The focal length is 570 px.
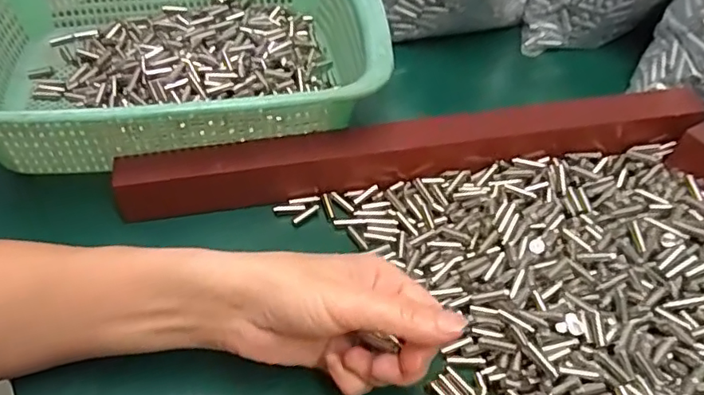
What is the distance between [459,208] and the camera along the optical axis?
1.267 feet

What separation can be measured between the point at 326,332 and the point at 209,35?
0.284m

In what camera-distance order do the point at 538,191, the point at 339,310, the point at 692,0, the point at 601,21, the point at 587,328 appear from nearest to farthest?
the point at 339,310, the point at 587,328, the point at 538,191, the point at 692,0, the point at 601,21

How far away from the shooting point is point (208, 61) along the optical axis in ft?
1.389

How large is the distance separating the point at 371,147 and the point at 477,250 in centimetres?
9.4

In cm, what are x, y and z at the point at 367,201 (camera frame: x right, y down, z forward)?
(1.0, 0.3, 39.3)

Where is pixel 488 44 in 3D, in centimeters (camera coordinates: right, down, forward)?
(12.0, -13.6, 53.7)

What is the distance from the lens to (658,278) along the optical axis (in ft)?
1.177

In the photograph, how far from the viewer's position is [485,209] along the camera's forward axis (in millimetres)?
379

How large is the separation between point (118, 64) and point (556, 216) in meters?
0.337

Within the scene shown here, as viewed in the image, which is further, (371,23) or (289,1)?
(289,1)

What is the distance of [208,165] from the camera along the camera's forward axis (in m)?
0.361

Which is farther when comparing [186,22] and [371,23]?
[186,22]

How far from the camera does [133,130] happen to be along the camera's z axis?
344 millimetres

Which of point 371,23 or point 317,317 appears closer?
point 317,317

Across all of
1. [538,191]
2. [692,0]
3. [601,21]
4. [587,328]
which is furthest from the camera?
[601,21]

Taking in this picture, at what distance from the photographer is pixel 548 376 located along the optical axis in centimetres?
30.1

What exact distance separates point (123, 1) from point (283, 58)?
16.4cm

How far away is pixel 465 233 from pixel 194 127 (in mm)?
184

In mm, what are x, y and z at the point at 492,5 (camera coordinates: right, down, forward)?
(111, -154, 487)

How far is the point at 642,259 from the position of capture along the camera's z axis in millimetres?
360

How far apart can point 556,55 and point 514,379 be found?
33.4 centimetres

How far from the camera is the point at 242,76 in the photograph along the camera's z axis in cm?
41.5
